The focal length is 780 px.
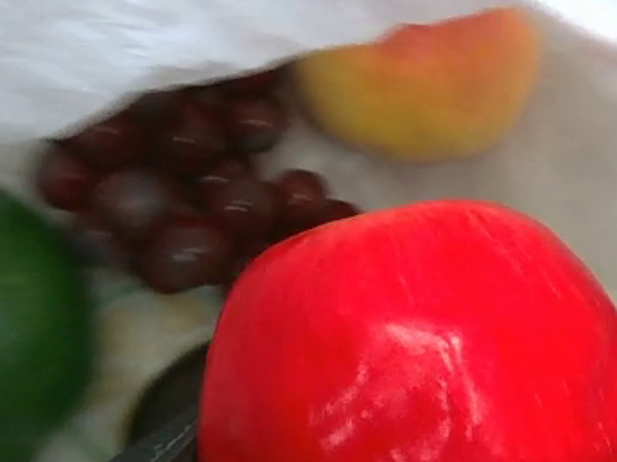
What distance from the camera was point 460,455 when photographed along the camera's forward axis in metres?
0.094

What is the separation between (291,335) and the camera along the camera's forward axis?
10.4cm

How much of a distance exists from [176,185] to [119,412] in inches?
3.14

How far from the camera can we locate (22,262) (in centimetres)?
24.2

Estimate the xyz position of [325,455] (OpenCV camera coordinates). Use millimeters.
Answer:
(2, 28, 97)

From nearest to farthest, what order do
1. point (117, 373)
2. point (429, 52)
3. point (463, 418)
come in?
point (463, 418) → point (429, 52) → point (117, 373)

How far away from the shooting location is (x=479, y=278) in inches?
4.13

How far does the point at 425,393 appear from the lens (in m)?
0.096

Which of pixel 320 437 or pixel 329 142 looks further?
pixel 329 142

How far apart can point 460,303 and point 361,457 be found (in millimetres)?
24

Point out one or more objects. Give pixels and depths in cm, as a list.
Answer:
- peach (429,79): 23.5 cm
- red fruit (425,423): 9.5 cm
- green fruit (17,330): 23.8 cm

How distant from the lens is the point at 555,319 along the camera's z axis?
0.104 m

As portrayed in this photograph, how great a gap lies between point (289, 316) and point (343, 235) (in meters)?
0.015

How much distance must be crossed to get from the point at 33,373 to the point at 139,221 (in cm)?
5.6

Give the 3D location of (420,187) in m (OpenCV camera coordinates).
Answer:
(0.040, -0.015, 0.276)

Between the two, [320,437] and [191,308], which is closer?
[320,437]

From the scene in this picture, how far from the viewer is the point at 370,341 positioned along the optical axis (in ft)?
0.327

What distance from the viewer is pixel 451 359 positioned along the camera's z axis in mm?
98
